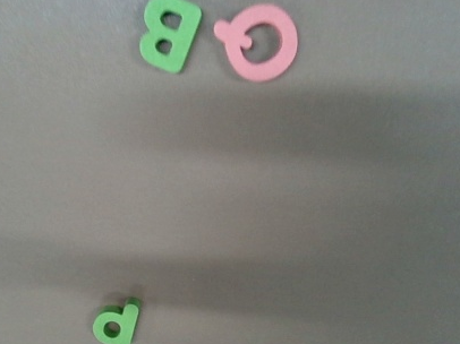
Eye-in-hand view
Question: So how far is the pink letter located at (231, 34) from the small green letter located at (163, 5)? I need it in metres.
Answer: 0.033

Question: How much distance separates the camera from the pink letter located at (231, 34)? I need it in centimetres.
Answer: 19.8

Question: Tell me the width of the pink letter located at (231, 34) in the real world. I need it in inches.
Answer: 1.3

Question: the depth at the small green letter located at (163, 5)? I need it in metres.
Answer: 0.197

